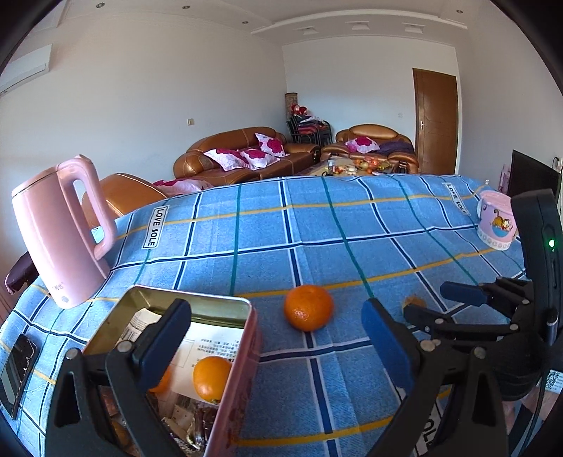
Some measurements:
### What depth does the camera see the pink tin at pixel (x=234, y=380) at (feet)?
0.4 ft

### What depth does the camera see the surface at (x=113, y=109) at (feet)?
4.6 ft

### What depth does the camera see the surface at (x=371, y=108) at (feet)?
10.3 ft

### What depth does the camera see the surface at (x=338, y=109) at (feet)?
11.3 ft

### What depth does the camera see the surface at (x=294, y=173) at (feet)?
8.7 ft

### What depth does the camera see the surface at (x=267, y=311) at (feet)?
0.7 ft

